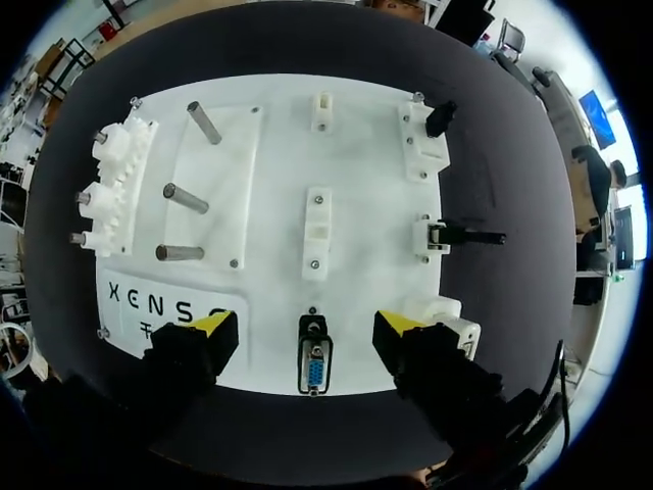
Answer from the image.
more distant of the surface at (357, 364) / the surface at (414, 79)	surface at (414, 79)
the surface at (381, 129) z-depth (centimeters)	14.6
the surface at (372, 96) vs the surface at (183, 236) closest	surface at (183, 236)
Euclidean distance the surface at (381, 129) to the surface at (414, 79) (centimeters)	10.2
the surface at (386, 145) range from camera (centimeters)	14.5
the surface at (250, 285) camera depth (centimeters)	13.2
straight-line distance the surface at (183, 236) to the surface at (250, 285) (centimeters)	5.7
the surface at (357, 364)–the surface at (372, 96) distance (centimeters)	21.1
